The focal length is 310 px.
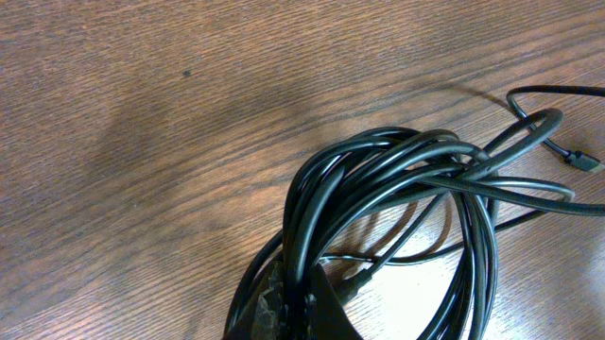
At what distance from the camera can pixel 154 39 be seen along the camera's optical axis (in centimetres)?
14.1

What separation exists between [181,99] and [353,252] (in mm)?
117

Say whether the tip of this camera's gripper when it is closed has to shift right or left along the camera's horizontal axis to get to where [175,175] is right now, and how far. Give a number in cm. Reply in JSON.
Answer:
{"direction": "left", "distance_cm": 5.9}

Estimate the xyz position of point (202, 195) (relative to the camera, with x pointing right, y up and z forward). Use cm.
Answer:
(-4.8, -1.2, 14.6)

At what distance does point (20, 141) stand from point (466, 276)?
19.4 centimetres

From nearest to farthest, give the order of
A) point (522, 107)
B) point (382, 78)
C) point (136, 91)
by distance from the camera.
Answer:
point (136, 91) < point (382, 78) < point (522, 107)

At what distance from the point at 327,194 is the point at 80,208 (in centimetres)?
11.3

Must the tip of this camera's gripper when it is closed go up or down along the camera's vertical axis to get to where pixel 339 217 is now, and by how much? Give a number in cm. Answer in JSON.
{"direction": "up", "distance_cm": 1.9}

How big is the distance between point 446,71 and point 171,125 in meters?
0.156

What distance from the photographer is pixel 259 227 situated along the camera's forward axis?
15.3cm

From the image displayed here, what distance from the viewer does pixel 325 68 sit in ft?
0.532

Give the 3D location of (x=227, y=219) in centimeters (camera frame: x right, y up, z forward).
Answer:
(-3.7, -2.4, 14.9)

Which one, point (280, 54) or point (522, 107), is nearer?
point (280, 54)

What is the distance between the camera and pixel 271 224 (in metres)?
0.154

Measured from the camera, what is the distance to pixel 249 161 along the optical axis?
0.498 ft

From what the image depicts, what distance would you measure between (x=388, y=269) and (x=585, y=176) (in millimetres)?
161

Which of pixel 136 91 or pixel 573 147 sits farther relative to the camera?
pixel 573 147

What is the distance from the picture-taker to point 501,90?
191 mm

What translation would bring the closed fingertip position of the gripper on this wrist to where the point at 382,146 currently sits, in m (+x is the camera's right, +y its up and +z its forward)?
(0.028, 0.042, 0.011)

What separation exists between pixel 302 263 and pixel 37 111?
13.2cm

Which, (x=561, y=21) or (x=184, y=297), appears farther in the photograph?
(x=561, y=21)

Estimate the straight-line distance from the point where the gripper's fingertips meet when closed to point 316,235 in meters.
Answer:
0.016

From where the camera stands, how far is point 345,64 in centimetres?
16.5

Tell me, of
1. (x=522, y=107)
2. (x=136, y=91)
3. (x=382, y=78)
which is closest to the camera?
(x=136, y=91)

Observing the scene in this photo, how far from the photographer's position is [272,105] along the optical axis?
0.508ft

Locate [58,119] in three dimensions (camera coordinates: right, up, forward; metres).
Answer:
(-0.106, 0.022, 0.132)

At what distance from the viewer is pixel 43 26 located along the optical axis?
130 mm
